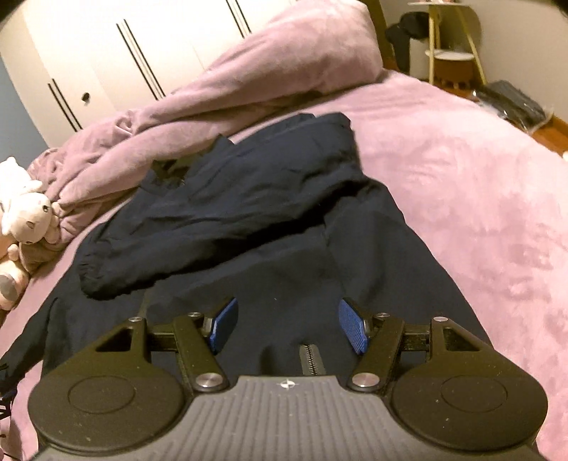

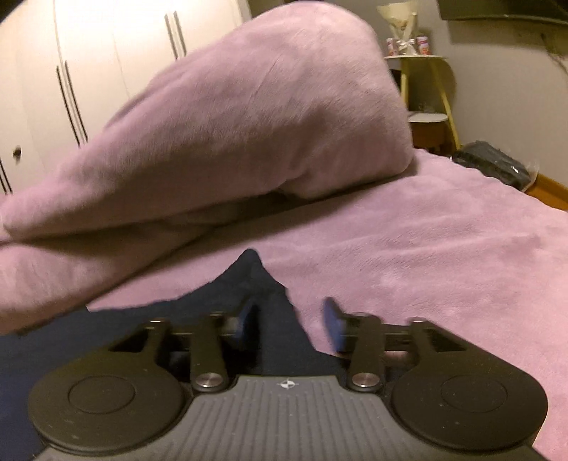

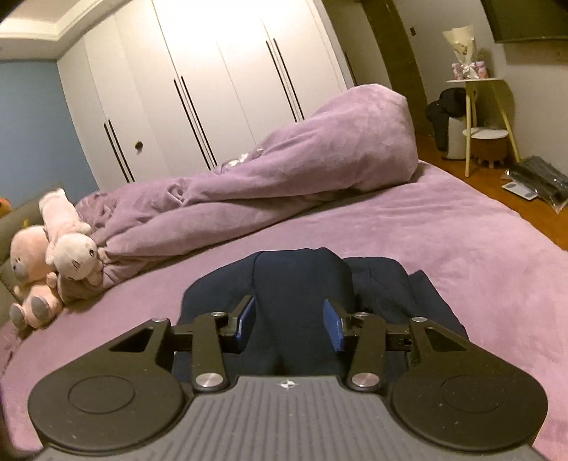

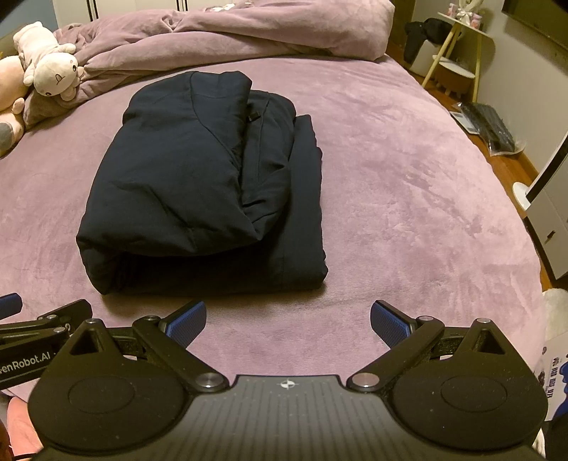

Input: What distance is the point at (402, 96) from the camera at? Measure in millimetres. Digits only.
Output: 508
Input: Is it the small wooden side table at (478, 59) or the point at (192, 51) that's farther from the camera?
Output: small wooden side table at (478, 59)
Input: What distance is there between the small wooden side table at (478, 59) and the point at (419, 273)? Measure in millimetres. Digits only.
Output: 2058
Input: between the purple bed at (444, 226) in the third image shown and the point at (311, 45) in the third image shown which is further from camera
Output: point at (311, 45) in the third image shown
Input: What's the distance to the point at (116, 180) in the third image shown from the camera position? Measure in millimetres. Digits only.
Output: 2061
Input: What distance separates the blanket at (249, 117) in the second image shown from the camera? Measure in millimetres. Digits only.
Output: 188
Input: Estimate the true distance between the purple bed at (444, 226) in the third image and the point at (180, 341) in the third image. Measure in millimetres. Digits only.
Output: 431
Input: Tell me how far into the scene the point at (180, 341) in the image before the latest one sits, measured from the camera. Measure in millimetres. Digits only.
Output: 85
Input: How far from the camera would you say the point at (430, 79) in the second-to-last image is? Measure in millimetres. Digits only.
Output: 1965
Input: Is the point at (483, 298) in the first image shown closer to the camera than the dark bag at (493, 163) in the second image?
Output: yes
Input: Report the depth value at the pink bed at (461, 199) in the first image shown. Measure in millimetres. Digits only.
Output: 222
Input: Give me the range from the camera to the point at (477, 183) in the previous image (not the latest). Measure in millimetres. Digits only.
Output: 1399
